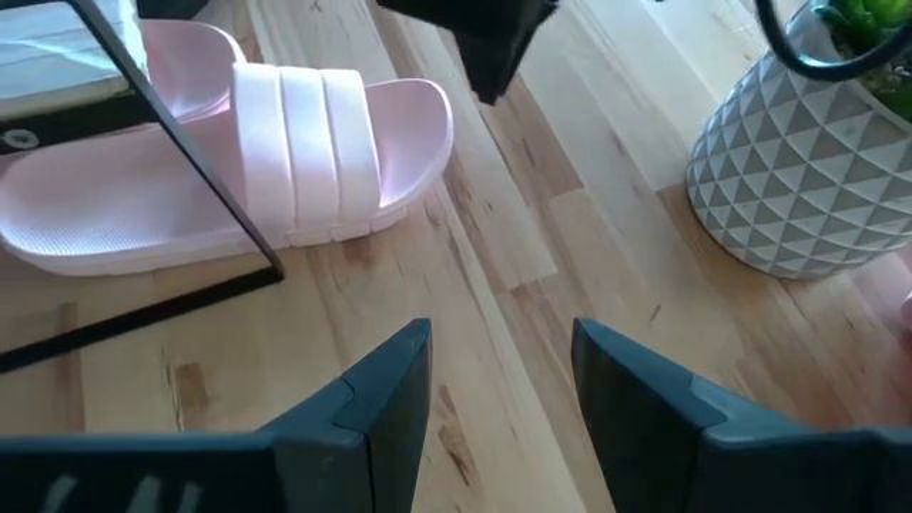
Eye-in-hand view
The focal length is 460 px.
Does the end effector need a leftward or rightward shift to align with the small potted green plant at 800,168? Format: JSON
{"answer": "right"}
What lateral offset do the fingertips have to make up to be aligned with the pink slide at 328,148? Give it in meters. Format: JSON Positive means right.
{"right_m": -0.08}
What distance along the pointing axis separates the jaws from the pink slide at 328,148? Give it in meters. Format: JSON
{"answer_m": 0.15}
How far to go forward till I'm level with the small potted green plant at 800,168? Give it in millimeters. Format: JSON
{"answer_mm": 130}
